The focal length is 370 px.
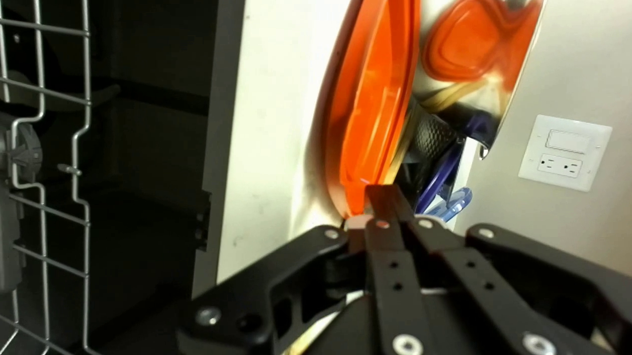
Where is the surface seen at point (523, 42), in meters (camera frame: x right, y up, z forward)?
(0.133, 0.087, 0.236)

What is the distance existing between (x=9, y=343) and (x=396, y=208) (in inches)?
19.29

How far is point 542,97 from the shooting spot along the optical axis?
0.65 meters

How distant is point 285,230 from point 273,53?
0.278ft

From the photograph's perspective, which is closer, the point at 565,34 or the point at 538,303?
the point at 538,303

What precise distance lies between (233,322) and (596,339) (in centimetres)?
8.9

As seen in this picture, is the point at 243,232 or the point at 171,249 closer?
the point at 243,232

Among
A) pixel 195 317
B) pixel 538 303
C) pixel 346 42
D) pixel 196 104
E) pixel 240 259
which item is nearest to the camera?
pixel 195 317

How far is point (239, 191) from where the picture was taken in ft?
0.62

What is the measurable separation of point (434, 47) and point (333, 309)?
0.846ft

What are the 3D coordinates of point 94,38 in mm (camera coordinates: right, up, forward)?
(-527, 331, 884)

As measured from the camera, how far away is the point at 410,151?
0.46m

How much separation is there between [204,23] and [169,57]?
0.409ft

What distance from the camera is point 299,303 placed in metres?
0.11

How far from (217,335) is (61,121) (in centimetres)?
92.3

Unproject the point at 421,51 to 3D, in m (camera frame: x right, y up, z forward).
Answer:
(0.092, 0.110, 0.321)

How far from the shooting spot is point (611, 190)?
63.8cm

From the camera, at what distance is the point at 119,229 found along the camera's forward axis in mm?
800

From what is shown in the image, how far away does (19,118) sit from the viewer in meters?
0.33

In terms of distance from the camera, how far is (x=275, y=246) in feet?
0.62

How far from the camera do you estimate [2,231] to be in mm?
382

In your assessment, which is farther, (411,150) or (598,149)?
(598,149)

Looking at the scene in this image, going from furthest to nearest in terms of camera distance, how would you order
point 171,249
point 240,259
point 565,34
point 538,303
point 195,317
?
1. point 171,249
2. point 565,34
3. point 240,259
4. point 538,303
5. point 195,317
